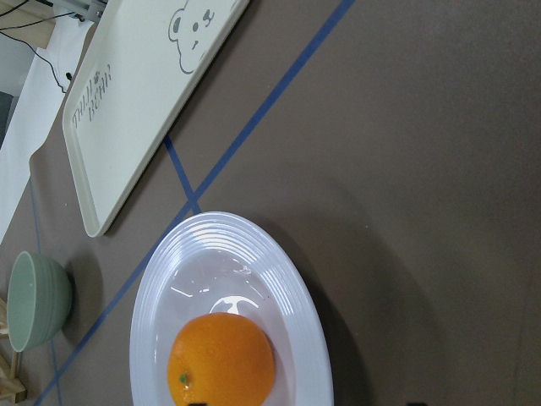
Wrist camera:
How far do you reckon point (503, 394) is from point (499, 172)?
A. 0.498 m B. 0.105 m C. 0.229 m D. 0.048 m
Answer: B
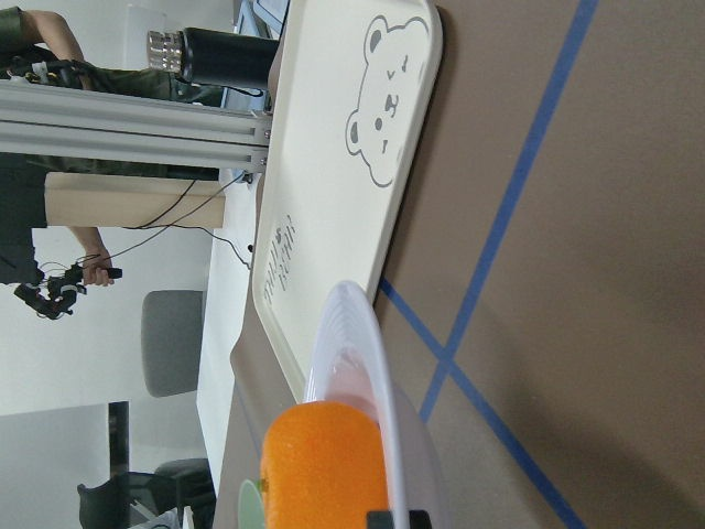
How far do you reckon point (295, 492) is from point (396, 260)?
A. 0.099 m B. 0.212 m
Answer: B
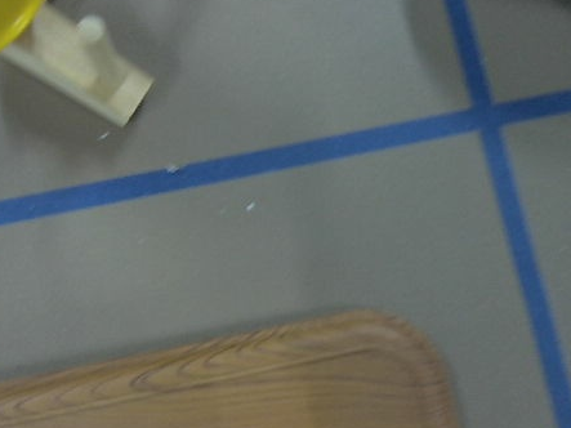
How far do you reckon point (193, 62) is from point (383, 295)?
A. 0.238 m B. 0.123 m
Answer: B
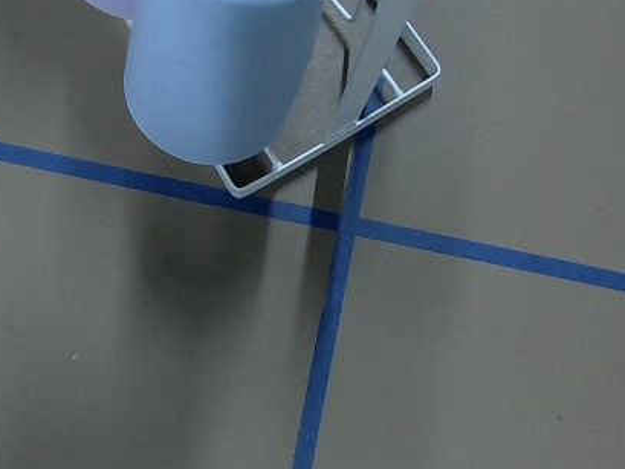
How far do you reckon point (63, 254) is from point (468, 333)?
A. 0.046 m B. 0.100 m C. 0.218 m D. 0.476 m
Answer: C
